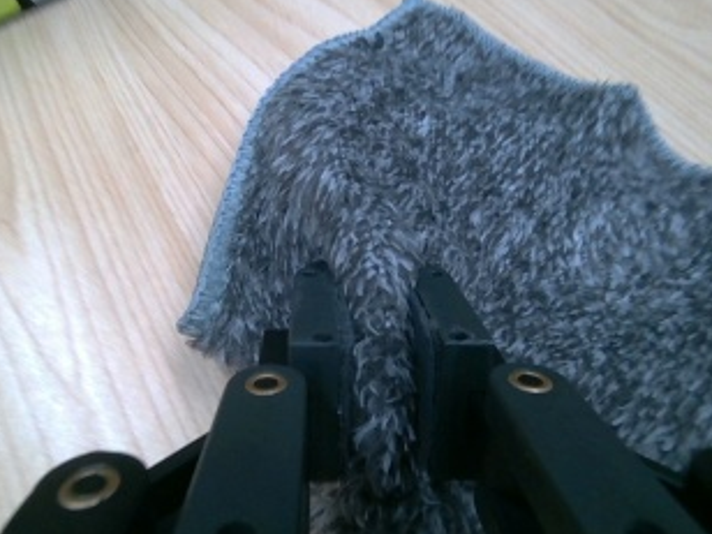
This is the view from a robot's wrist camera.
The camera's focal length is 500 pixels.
the cloth at (486,206) distance from lens: 13.7 cm.
depth of the surface at (488,65): 16.7 cm.
the surface at (512,232) z distance from camera: 13.2 cm.
depth at the surface at (223,172): 14.2 cm.
the surface at (523,165)-the surface at (280,345) closer to camera: The surface at (280,345).
depth at the surface at (130,183): 13.8 cm.
